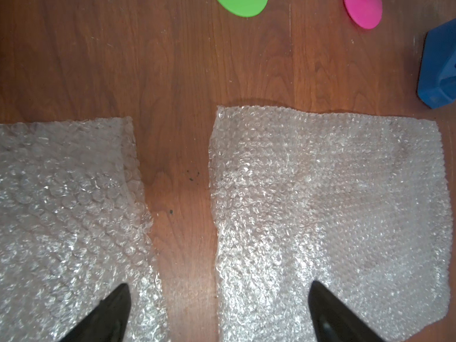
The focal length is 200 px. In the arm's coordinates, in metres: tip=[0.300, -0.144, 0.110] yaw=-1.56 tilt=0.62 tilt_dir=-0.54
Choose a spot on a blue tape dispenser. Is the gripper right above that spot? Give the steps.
Blue tape dispenser: pixel (446, 62)
Going straight down, the gripper lands at: (187, 238)
Offset right in the picture ≈ 0.362 m
Offset up in the picture ≈ 0.207 m
Picture right, in the arm's axes = (cos(yaw), sin(yaw)) = (cos(-1.56), sin(-1.56)) = (0.011, -1.000)
Picture up, in the arm's axes = (-sin(yaw), cos(yaw)) = (1.000, 0.011)
Move = offset right * picture right + offset up * picture up = 0.362 * (0.011, -1.000) + 0.207 * (1.000, 0.011) = (0.211, -0.360) m
New position = tip + move = (0.300, -0.144) + (0.211, -0.360) = (0.511, -0.504) m
Length of the move = sqrt(0.211^2 + (-0.360)^2) = 0.417 m
Lined up (within 0.02 m)? 0.417 >= 0.02, so no
